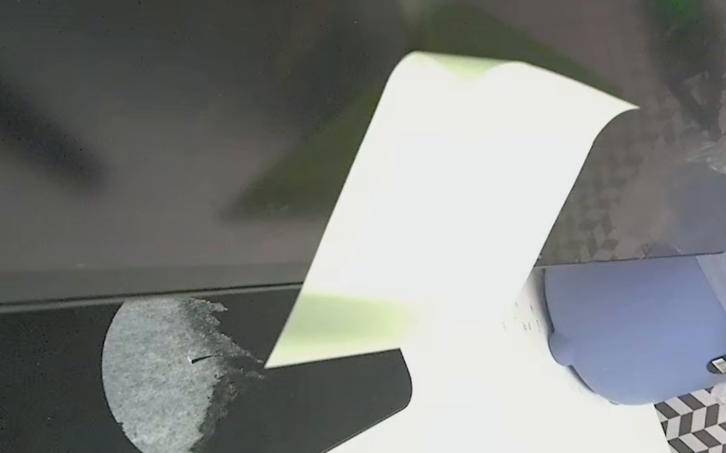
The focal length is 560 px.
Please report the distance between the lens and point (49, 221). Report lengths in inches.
Around 3.6 inches.
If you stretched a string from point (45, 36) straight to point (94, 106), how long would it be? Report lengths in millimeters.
Around 12 millimeters.
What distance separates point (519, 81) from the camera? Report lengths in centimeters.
Around 11.3 centimeters.
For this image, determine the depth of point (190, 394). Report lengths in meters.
Around 0.314 meters.
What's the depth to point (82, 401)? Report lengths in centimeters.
Around 27.8 centimeters.
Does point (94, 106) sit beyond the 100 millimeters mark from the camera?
No.
